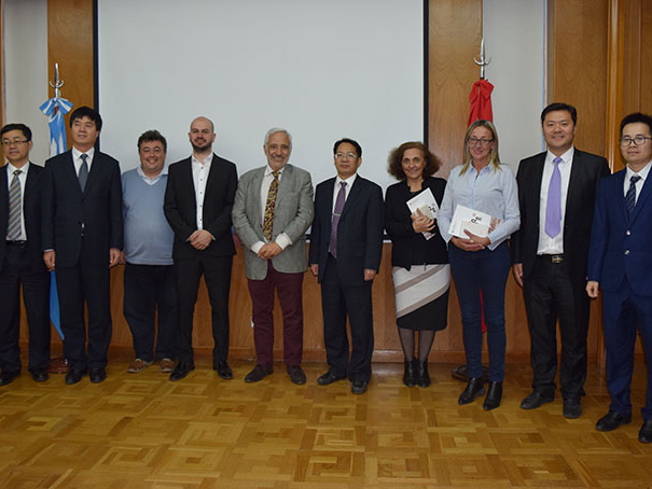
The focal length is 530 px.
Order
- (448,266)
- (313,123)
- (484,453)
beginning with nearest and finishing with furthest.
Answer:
(484,453)
(448,266)
(313,123)

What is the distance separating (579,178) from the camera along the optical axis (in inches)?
113

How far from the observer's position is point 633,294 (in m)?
2.61

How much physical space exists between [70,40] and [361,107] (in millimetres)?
2432

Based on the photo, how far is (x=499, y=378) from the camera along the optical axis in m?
3.11

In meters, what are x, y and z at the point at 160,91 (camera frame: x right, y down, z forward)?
(-1.33, -1.23, 4.23)

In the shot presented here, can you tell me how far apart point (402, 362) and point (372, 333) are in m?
0.70

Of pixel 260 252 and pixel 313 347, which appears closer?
pixel 260 252

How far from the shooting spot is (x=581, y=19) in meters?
3.95

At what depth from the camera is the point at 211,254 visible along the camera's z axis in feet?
11.7

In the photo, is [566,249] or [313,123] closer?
[566,249]

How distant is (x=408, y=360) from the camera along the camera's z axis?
356cm

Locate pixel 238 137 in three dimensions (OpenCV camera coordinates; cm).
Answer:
(-69, -85, 419)

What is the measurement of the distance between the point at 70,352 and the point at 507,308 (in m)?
3.22

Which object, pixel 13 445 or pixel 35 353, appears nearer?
pixel 13 445

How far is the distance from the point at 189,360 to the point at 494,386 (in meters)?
2.06

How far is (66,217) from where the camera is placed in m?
3.50

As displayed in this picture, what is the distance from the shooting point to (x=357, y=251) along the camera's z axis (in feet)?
11.1

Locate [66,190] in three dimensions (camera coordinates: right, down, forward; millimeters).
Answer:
(-1727, -362, 3509)

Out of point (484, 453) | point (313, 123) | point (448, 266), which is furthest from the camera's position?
point (313, 123)

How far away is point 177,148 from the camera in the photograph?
13.9ft

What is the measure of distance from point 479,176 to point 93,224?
2.50 meters

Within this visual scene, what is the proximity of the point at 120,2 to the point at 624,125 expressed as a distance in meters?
3.80
